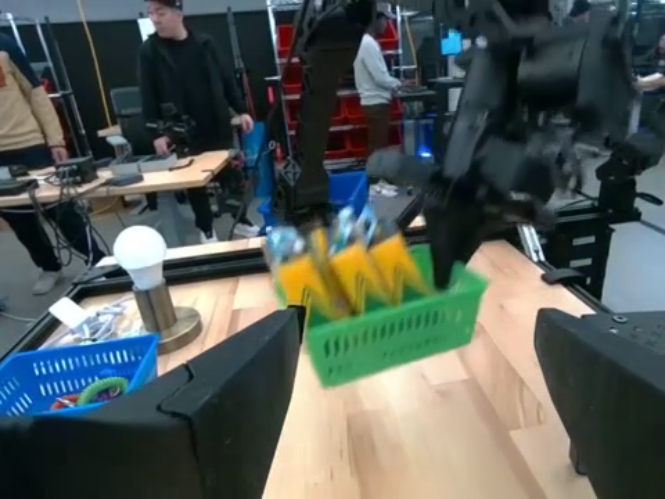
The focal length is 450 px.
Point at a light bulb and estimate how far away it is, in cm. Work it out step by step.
Pixel: (142, 247)
Endpoints: (139, 226), (139, 289)
Apparent size = 289 - 226 = 63 px
Actual size ≈ 7.6 cm
Depth = focal length × actual size / apparent size = 450 × 7.6 / 63 = 54.3 cm
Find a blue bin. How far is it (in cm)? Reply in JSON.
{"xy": [42, 374], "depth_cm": 47.6}
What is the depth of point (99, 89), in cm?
371.5
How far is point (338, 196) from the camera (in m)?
2.11
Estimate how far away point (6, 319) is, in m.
2.41
